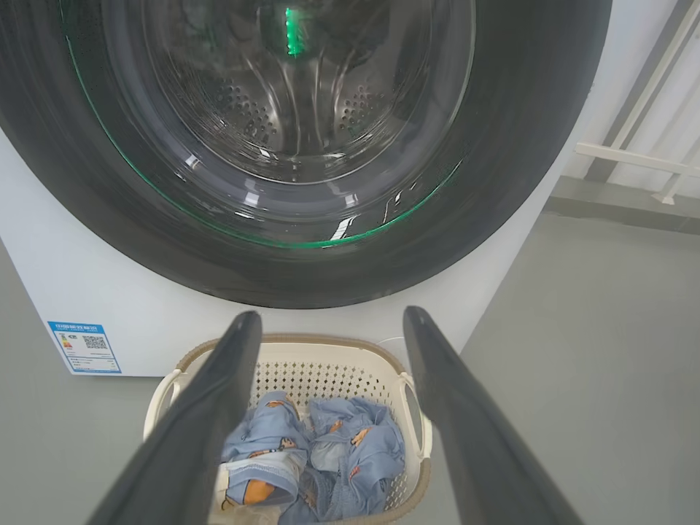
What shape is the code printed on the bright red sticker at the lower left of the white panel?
The sticker is blue and white, with a square code.
Depth of the surface at column 76, row 133 from the viewer, in inches?
Roughly 11.2 in from the viewpoint.
Is the surface at column 49, row 33 nearer the camera than the basket seen at column 300, row 344 is? True or false?
True.
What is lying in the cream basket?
Light blue fabric with orange patterns.
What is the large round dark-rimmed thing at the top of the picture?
It is the round glass door of a front-loading washing machine.
Distance of the basket seen at column 300, row 344 relative to the white railing seen at column 678, row 171, in inches?
roughly 60.3 in
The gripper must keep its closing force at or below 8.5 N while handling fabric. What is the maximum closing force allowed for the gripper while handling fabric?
The gripper's closing force may be at most 8.5 N.
Check which of the white railing seen at column 678, row 171 and the surface at column 69, row 288 is farther from the camera.
The white railing seen at column 678, row 171 is deeper.
